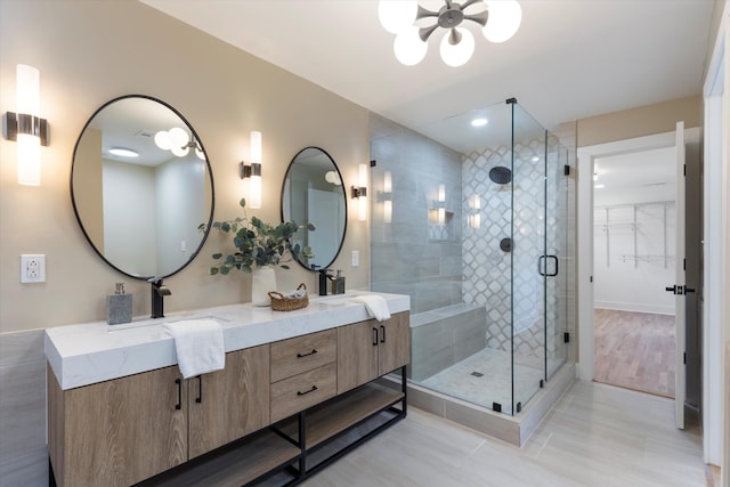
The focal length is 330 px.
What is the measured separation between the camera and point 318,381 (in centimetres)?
186

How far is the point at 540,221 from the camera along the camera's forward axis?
2.98 meters

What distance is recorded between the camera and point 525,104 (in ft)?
9.76

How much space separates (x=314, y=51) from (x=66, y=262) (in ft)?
6.10

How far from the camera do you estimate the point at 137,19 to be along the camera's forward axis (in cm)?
176

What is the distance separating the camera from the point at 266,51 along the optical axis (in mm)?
2230

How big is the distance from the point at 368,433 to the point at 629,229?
24.6 ft

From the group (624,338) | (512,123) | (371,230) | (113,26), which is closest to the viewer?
(113,26)

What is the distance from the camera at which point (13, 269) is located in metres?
1.42

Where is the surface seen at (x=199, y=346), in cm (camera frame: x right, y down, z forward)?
(-67, 42, 135)

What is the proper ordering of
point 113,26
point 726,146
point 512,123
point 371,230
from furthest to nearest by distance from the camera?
1. point 371,230
2. point 512,123
3. point 113,26
4. point 726,146

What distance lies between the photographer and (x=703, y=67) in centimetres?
235

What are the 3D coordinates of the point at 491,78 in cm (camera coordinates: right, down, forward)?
(96, -126, 254)

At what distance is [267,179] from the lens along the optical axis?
7.69ft

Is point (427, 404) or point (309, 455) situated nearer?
point (309, 455)

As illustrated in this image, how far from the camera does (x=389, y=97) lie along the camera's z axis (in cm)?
291

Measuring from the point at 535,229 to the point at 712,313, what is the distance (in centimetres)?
125

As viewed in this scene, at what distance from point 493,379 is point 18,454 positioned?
2.93 m

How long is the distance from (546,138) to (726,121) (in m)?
1.80

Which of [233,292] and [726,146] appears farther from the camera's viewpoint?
[233,292]

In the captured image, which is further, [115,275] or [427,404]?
[427,404]

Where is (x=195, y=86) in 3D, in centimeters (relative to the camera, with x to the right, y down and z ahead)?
(-101, -93, 198)

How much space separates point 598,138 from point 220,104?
11.0 feet
